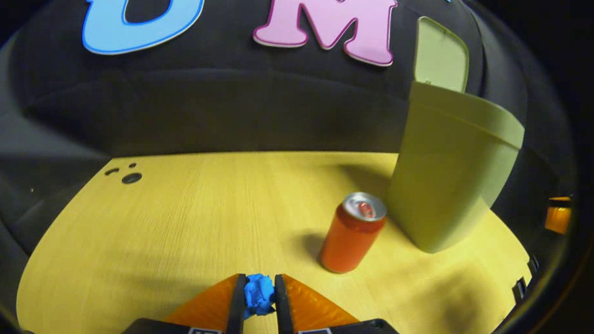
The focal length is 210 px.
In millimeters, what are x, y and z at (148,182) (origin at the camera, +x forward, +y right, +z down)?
(385, -334, 34)

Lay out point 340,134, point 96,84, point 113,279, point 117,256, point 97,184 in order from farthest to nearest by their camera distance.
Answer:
1. point 340,134
2. point 97,184
3. point 96,84
4. point 117,256
5. point 113,279

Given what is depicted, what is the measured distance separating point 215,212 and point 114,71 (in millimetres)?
438

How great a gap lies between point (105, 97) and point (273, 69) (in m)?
0.412

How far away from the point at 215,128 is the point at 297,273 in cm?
41.6

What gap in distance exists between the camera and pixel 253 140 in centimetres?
53.6

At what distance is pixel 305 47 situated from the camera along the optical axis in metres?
0.402

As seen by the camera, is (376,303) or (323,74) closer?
(376,303)

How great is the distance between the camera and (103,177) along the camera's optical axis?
14.69 inches

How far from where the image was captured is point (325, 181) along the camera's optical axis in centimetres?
49.1

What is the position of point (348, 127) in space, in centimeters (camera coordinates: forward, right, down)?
(56.3, 14.7, -12.5)

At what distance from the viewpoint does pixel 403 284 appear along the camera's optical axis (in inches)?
9.49

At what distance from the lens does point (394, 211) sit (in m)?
0.399

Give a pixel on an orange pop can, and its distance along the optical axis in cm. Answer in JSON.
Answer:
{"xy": [353, 234], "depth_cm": 21.8}

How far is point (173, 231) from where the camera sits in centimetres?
27.4

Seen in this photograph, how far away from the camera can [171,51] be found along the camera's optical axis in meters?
0.321

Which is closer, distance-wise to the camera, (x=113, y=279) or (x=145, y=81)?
(x=113, y=279)

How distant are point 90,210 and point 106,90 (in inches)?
12.64

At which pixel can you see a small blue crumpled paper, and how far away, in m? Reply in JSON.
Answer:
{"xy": [258, 294], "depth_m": 0.104}

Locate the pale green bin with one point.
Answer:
(450,174)

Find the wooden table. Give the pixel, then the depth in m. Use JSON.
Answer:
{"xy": [180, 226], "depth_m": 0.288}
